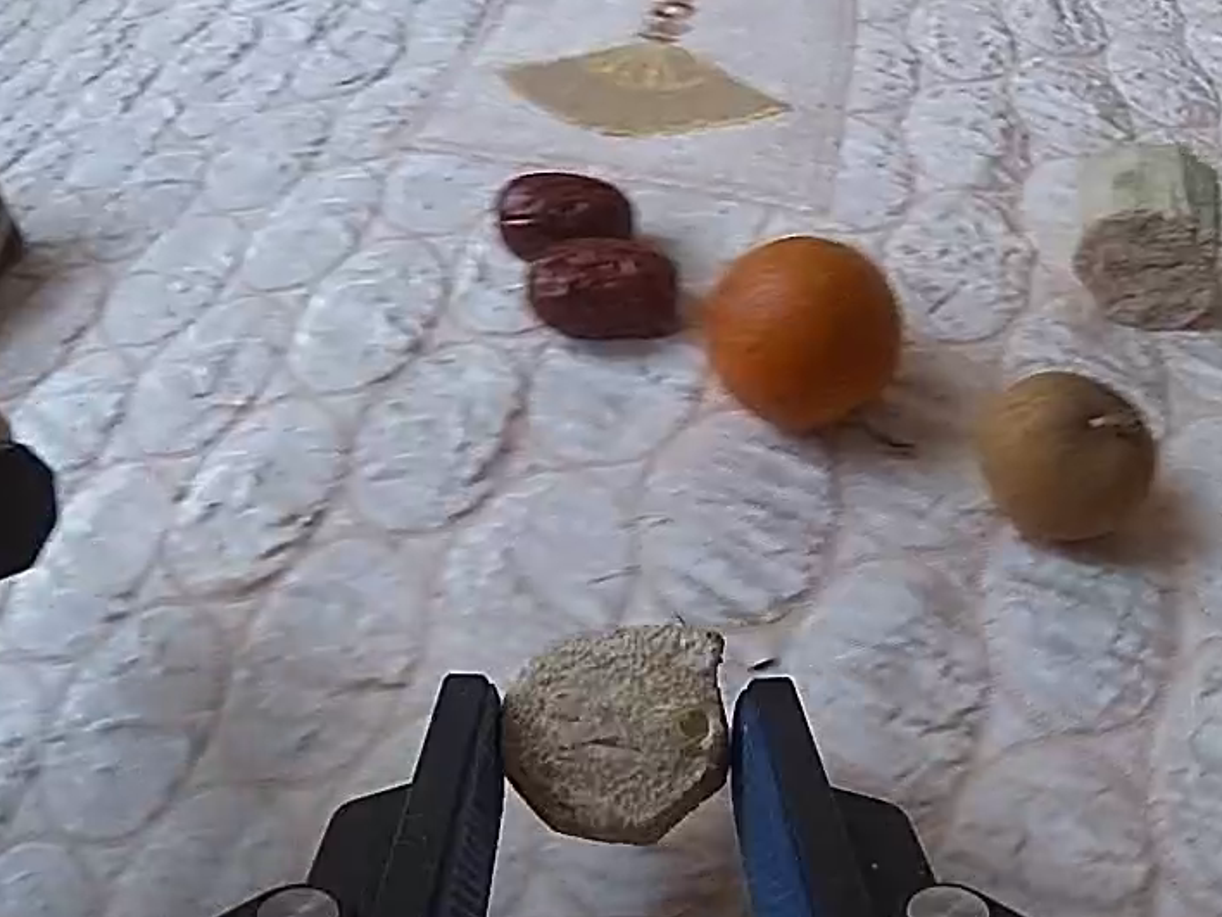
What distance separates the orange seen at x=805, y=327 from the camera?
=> Roughly 6.4in from the viewpoint.
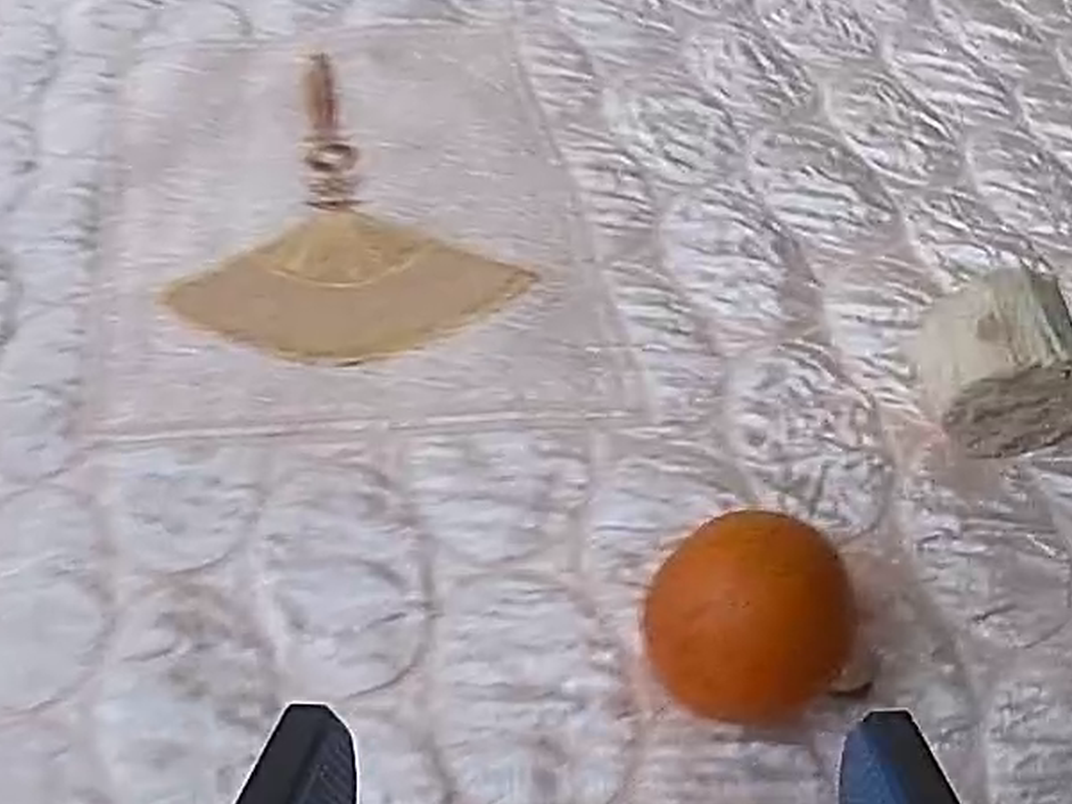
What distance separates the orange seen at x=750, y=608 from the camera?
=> Roughly 6.0in from the viewpoint.
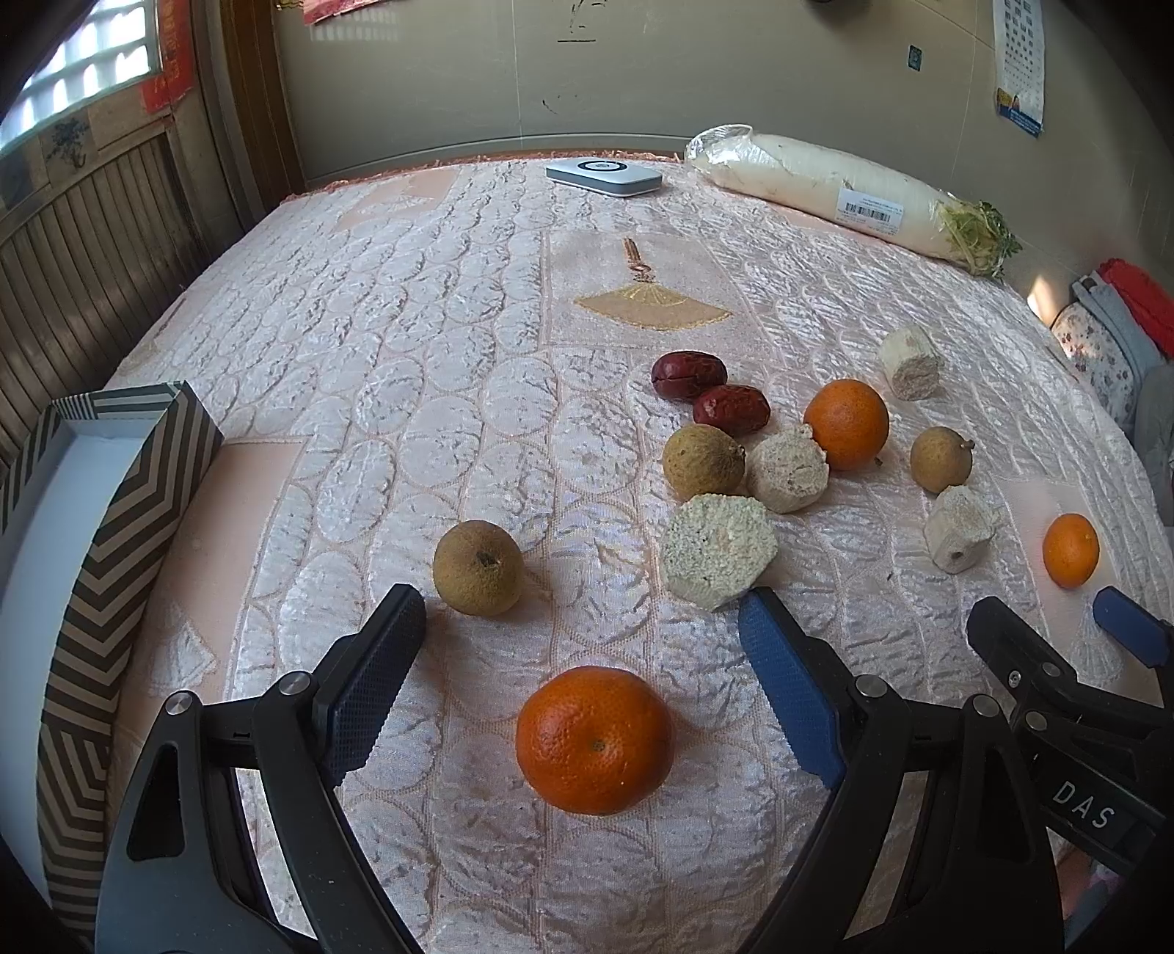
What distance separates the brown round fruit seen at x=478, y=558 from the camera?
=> Roughly 4.2in from the viewpoint.
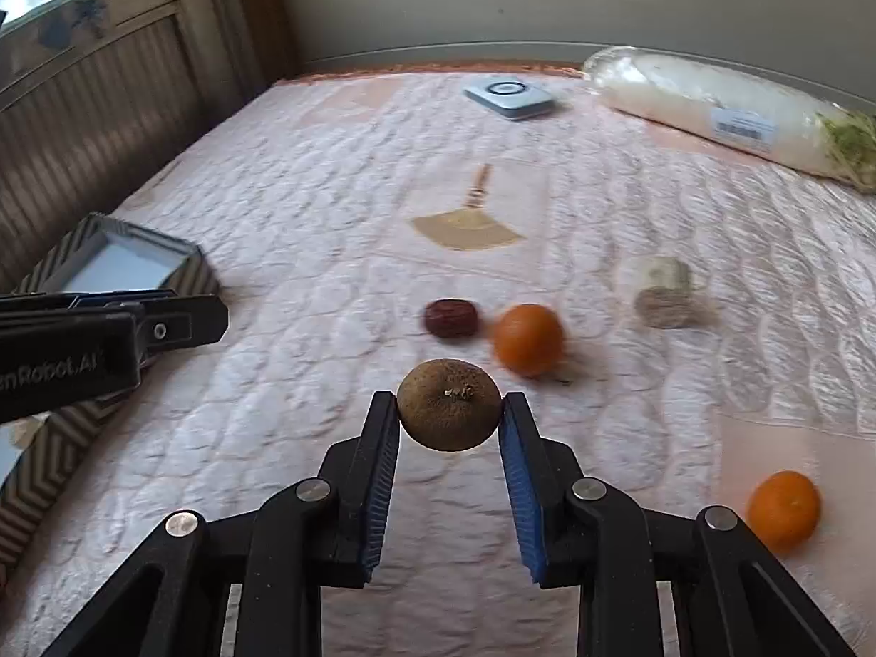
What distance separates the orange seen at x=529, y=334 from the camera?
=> Roughly 7.0in from the viewpoint.
